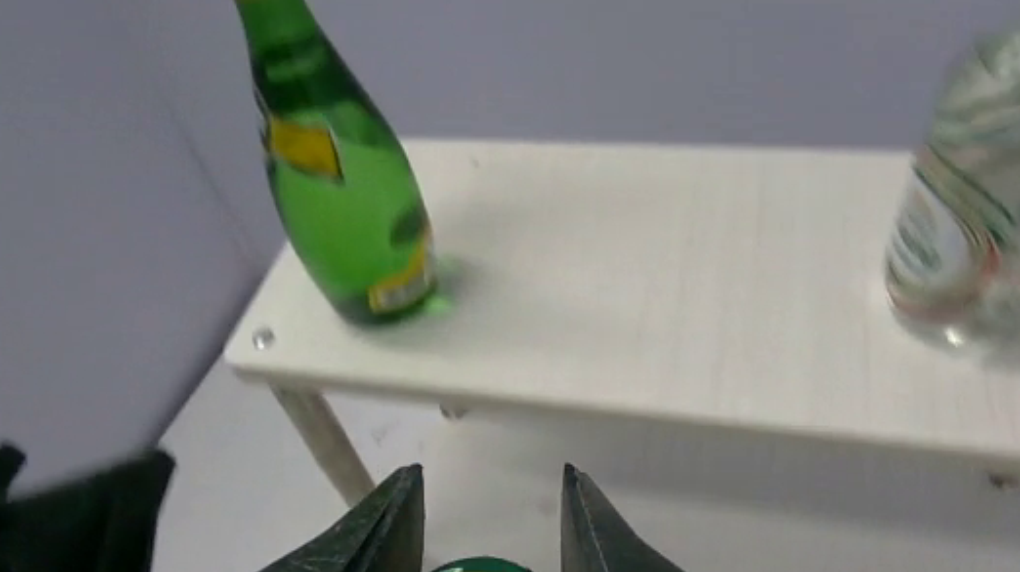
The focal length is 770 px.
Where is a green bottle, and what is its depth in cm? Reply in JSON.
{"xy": [339, 170], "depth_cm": 33.3}
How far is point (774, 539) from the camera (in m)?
0.598
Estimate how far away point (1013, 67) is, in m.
0.263
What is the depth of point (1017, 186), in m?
0.278
